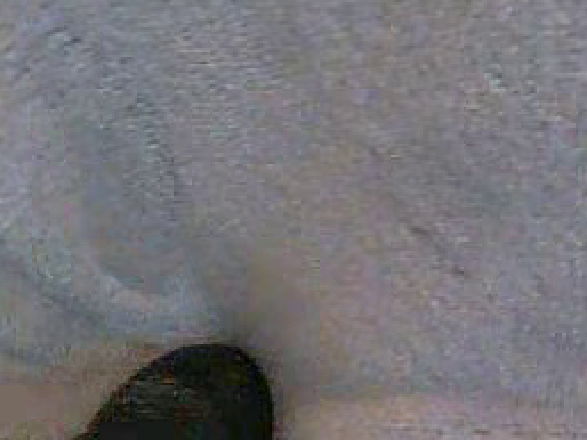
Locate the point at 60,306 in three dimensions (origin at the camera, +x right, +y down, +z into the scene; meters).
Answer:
(-0.021, 0.008, 0.092)

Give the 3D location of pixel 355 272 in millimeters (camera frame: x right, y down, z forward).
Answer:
(5, 5, 81)

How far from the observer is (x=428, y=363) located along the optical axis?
0.270ft

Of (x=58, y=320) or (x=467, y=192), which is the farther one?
(x=58, y=320)

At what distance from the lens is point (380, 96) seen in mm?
70

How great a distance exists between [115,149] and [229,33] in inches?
0.60

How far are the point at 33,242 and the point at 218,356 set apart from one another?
0.063 ft

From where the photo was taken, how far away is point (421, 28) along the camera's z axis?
0.066 metres

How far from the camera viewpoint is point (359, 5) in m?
0.067

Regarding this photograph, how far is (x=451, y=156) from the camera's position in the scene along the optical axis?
2.77 inches

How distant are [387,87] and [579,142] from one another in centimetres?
1.5

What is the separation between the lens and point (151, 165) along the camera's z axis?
8.2 cm

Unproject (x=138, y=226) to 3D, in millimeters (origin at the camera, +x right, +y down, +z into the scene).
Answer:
(-13, 1, 86)

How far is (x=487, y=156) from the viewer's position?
0.229ft

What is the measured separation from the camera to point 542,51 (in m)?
0.065

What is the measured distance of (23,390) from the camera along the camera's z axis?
0.316ft

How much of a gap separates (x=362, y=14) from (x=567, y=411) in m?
0.039

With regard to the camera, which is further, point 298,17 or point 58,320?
point 58,320

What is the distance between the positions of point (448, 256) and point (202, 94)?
2.3cm
